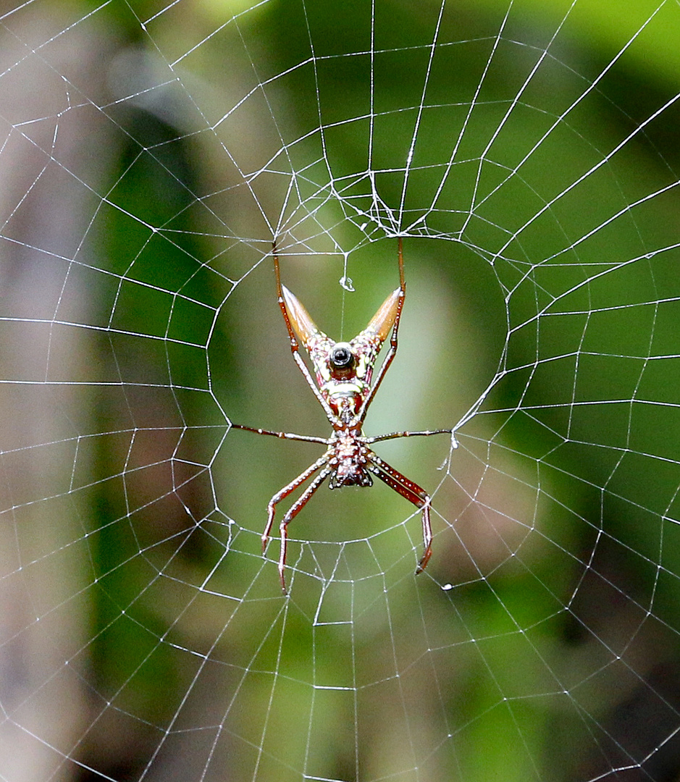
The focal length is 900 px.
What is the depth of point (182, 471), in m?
0.05
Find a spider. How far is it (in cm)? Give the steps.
Pixel: (344, 412)
Opposite edges: (284, 594), (400, 240)
Span in pixels = √((400 - 284)² + (594 - 240)²) = 373 px
Physical span ≈ 2.0 cm
Distance = focal length · physical span / span in pixels = 900 · 2.0 / 373 = 4.8 cm
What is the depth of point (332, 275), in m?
0.05
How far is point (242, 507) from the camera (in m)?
0.05
